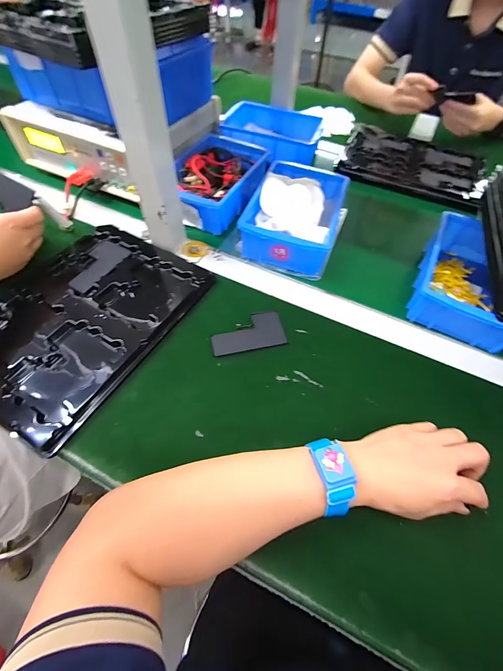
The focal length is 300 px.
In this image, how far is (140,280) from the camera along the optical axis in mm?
440

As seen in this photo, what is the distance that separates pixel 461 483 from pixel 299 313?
25.2 cm

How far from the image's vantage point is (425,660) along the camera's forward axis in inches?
9.38

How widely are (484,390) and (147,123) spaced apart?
49.7cm

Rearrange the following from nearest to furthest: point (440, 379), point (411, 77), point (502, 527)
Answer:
point (502, 527) < point (440, 379) < point (411, 77)

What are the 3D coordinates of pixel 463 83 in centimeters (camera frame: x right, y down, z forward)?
(58.6, -69.5, 84.2)

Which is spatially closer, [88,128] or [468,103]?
[88,128]

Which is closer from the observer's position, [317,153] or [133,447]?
[133,447]

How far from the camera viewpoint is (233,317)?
409 millimetres

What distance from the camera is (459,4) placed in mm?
735

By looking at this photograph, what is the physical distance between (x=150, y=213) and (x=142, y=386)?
0.241 meters

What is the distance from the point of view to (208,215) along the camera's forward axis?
47.4 cm

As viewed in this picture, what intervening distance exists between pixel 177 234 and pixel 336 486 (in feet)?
1.289

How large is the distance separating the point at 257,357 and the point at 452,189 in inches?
21.44

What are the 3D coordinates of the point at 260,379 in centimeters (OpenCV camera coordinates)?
(1.1, 5.3, 36.9)

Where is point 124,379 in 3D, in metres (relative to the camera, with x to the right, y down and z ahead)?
(-0.145, 0.050, 0.348)

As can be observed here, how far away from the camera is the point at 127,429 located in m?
0.323

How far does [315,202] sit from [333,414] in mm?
315

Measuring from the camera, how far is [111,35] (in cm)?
27.4

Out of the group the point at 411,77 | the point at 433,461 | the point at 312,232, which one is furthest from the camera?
the point at 411,77

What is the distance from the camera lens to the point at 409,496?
0.260m

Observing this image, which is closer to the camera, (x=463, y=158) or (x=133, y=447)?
(x=133, y=447)

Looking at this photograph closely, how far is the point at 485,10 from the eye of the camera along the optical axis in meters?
0.720
